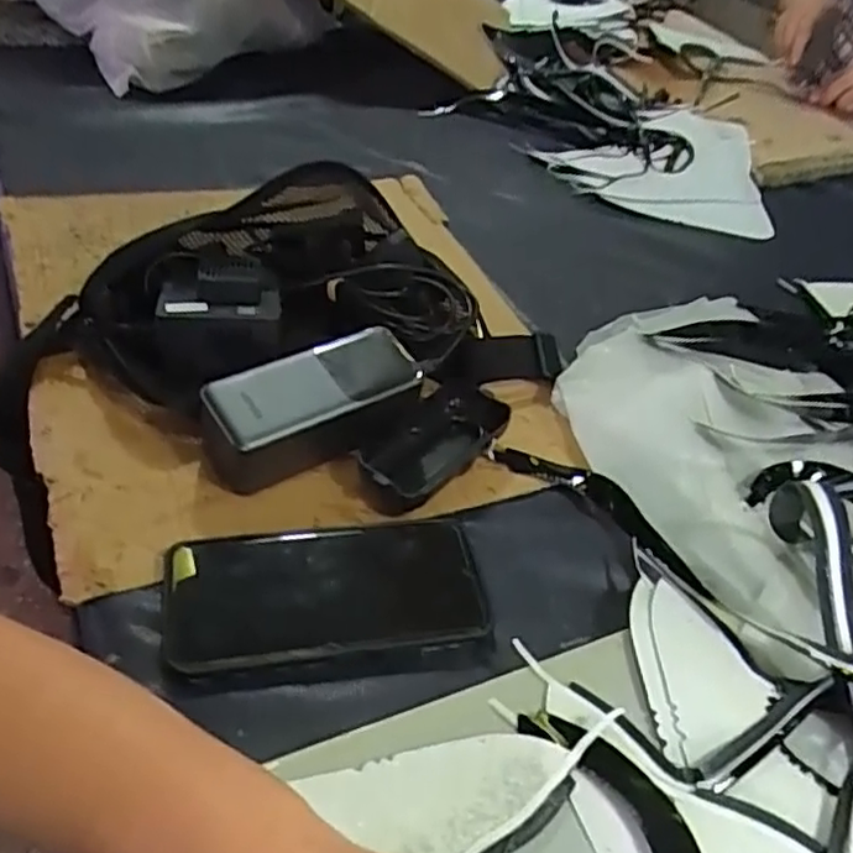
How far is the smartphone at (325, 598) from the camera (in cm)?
40.9
